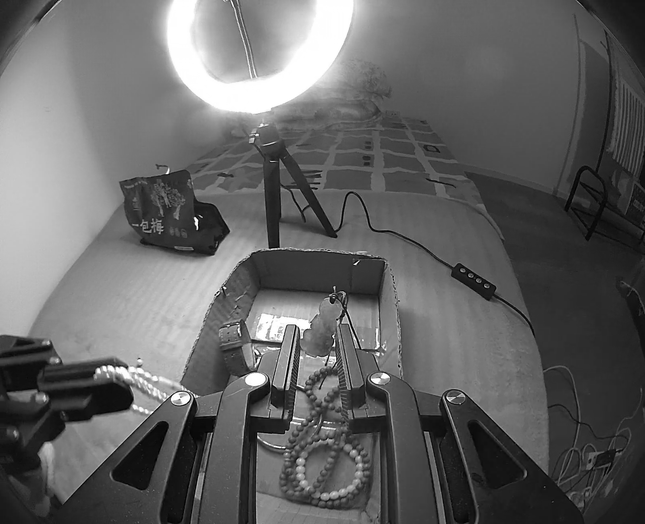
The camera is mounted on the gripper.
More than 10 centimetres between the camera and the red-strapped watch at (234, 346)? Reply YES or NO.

YES

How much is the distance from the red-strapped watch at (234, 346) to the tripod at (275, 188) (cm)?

20.7 centimetres

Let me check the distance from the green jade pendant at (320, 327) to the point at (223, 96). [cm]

30.2 centimetres

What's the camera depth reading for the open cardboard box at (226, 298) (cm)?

25.2 centimetres

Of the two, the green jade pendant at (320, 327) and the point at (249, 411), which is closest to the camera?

the point at (249, 411)

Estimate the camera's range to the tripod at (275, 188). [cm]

31.3 centimetres

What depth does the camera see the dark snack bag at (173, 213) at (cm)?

36.2 centimetres

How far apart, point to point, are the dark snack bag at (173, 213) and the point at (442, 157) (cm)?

77.9 centimetres

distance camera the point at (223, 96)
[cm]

24.4 centimetres

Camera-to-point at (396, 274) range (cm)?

32.6 centimetres

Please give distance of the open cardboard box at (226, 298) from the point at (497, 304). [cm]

34.0 centimetres

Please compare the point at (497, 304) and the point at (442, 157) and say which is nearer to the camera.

the point at (497, 304)

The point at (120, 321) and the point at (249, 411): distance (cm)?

37.9 centimetres

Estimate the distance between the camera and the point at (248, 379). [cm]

7.8 centimetres

